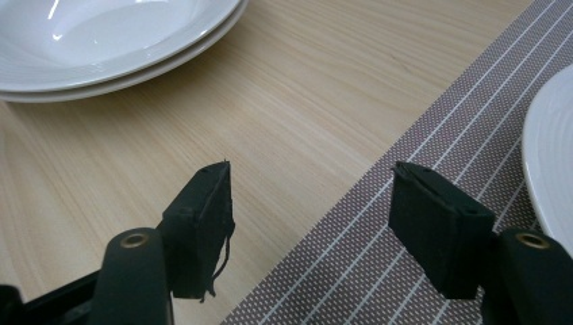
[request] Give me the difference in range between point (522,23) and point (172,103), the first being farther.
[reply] About 32 millimetres.
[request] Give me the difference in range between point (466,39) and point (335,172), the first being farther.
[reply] About 61 millimetres.
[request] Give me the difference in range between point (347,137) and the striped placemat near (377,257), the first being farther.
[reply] About 41 millimetres.
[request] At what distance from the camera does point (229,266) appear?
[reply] About 138 millimetres.
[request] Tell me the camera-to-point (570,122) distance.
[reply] About 135 millimetres.
